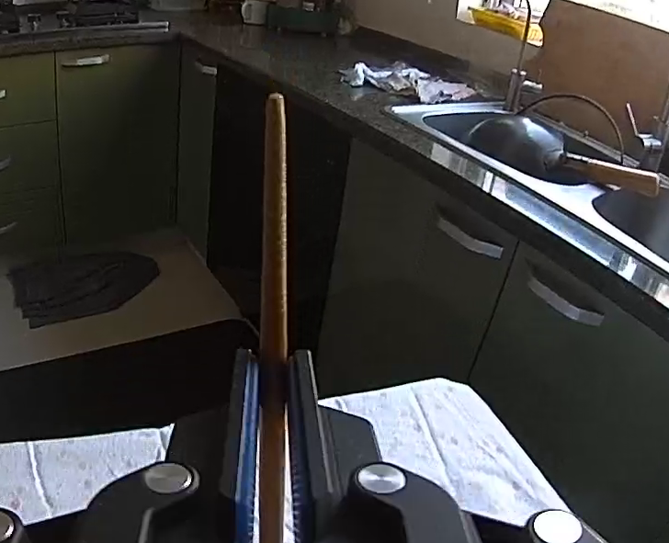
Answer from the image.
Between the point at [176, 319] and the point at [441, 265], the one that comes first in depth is the point at [441, 265].
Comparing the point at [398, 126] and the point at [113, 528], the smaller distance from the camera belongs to the point at [113, 528].
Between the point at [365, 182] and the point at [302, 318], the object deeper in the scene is the point at [302, 318].
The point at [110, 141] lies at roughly 165.1 cm from the camera.
